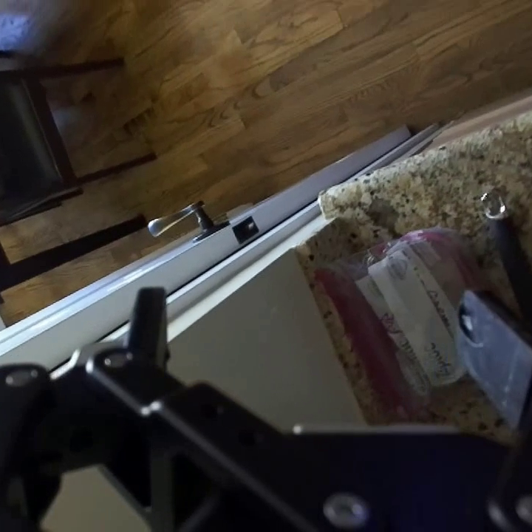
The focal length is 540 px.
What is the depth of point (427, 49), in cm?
143.9
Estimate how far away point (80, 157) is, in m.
2.296
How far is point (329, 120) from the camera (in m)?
1.649
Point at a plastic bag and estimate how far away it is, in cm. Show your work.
Pixel: (393, 287)
Edge pixels: (383, 244), (453, 381)
Size in the image = √((453 - 383)² + (381 - 244)²) = 154 px
Actual size ≈ 17.2 cm
Distance = focal length × actual size / size in the image = 540 × 17.2 / 154 = 60.3 cm
